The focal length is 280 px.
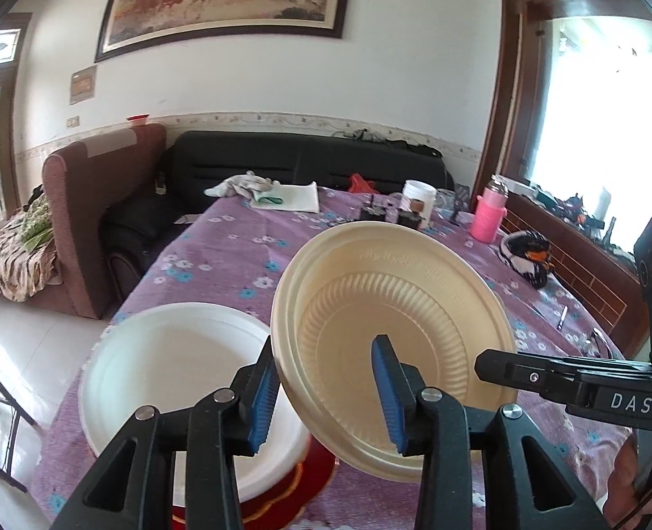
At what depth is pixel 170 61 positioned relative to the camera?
1287 mm

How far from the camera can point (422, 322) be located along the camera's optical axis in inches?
6.81

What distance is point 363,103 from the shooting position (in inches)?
63.67

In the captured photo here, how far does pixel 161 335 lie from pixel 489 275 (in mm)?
584

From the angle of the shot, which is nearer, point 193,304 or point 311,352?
point 311,352

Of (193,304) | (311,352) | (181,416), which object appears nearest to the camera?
(181,416)

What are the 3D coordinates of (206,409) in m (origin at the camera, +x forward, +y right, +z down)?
(0.068, -0.036, 0.043)

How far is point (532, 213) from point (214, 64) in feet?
6.990

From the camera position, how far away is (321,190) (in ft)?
2.651

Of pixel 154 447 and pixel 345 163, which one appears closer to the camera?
pixel 154 447

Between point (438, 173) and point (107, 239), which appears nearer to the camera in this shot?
point (107, 239)

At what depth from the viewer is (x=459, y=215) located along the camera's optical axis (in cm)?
82.4

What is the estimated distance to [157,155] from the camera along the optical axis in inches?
57.41

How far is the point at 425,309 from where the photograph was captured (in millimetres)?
175

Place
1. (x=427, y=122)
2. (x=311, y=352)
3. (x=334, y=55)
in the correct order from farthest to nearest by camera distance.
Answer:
(x=427, y=122) → (x=334, y=55) → (x=311, y=352)

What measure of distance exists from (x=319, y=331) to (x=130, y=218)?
1.347 meters

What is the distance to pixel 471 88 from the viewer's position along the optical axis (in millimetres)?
1549

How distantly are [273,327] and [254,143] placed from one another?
166.3 cm

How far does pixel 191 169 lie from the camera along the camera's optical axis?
4.772 feet

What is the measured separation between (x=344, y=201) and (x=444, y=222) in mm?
297

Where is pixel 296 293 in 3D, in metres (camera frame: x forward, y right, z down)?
(0.121, -0.013, 0.013)

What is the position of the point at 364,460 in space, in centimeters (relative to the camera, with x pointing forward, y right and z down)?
(8.3, 1.4, 7.3)

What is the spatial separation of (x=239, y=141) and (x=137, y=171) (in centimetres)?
65.3
